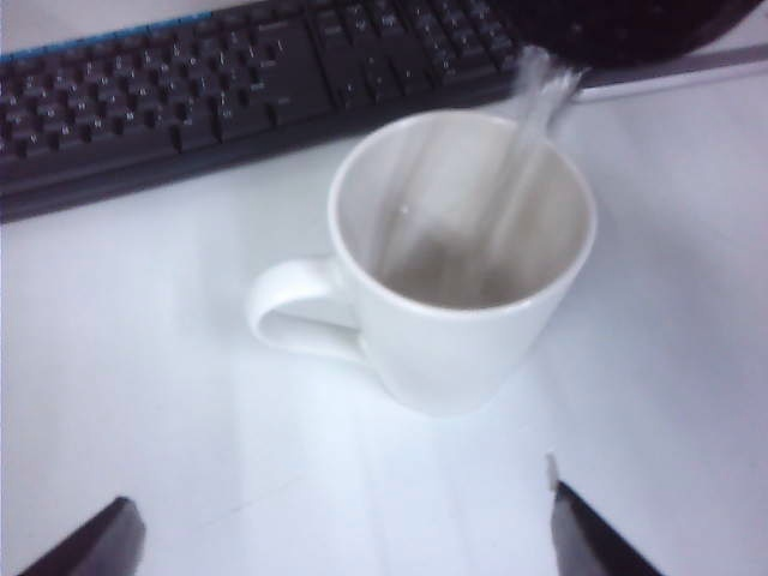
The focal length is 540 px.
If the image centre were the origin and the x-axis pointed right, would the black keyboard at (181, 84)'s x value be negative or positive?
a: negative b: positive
a
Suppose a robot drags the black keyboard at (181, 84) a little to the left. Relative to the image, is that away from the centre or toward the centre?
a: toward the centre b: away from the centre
b
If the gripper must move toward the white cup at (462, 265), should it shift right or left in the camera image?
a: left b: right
b
